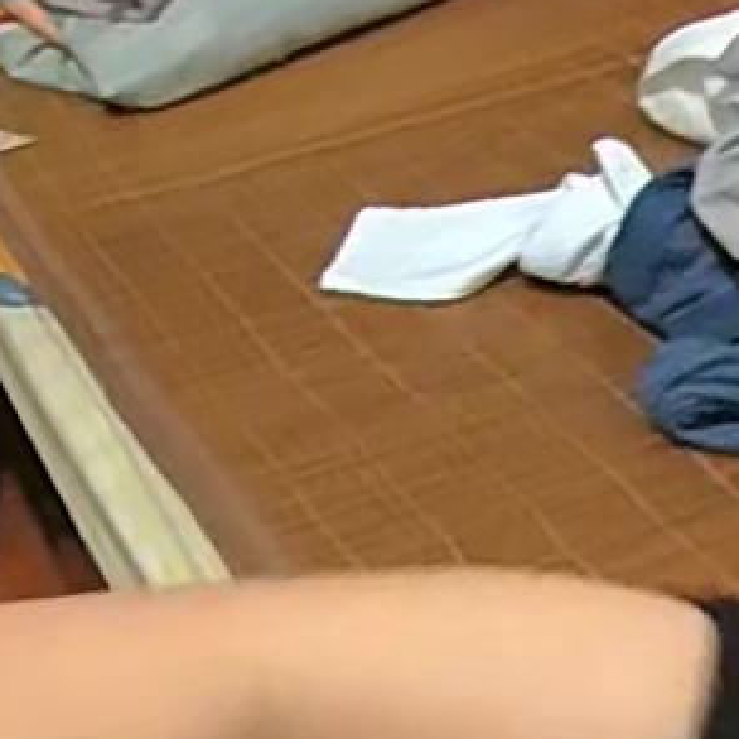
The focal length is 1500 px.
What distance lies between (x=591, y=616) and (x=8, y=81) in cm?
96.2

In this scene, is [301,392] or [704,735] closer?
[704,735]

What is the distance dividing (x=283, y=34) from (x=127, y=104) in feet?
0.512

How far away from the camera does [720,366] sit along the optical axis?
805 millimetres

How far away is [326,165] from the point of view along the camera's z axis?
1100mm

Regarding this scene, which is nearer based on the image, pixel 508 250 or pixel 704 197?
pixel 704 197

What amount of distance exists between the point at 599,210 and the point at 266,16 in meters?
0.409

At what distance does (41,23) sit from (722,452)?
2.267 ft

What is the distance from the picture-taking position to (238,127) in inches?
44.93

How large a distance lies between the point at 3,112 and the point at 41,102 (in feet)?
0.127

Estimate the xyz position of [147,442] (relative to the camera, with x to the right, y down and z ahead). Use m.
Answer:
(-0.128, 0.042, 0.862)

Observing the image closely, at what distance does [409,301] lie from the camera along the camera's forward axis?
952 mm

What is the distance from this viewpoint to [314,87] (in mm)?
1209

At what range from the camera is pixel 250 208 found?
1040mm

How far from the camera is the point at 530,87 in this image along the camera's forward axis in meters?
1.219

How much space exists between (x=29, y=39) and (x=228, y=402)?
493 mm

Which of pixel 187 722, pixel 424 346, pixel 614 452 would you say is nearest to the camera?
pixel 187 722

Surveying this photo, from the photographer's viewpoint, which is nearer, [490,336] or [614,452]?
[614,452]

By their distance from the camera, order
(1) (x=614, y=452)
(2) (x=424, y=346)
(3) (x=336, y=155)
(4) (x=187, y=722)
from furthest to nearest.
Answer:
(3) (x=336, y=155) → (2) (x=424, y=346) → (1) (x=614, y=452) → (4) (x=187, y=722)

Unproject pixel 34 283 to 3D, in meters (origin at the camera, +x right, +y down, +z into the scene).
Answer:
(-0.225, -0.057, 0.994)

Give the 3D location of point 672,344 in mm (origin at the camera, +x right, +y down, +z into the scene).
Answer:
(168, -15, 847)

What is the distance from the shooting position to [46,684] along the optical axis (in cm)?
34.6

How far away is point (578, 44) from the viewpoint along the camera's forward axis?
4.173ft
